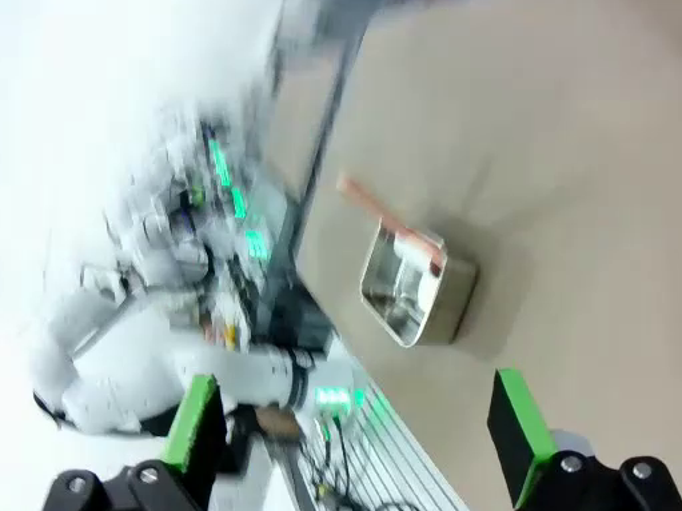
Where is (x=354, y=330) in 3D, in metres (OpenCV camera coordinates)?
(0.022, 0.125, 0.803)

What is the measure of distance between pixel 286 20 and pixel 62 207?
300.1 centimetres

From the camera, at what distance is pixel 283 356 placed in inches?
41.62

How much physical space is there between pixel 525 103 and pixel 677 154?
0.224m

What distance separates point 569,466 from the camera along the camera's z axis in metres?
0.088

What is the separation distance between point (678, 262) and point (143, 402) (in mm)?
921

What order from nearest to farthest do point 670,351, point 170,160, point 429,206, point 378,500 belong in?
point 670,351 < point 429,206 < point 378,500 < point 170,160

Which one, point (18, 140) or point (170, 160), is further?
point (18, 140)

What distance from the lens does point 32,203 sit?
4.098 metres

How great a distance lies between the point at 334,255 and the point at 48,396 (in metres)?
0.666

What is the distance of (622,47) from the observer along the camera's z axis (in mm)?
389

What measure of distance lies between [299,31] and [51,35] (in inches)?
102.27

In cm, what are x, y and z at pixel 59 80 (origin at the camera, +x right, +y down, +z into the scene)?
(-271.1, -166.3, 386.8)

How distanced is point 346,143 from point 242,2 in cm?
413.0

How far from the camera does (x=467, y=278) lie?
528 mm

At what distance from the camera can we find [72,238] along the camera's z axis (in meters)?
4.334

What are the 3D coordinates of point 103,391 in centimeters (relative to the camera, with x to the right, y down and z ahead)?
(-48.0, 27.1, 86.6)

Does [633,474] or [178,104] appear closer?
[633,474]

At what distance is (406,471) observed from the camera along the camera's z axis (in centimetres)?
82.5

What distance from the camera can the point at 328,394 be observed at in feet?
3.401

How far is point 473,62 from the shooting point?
63.2 cm

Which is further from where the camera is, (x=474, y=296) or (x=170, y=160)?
(x=170, y=160)

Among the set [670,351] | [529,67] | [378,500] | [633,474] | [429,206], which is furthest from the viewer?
[378,500]
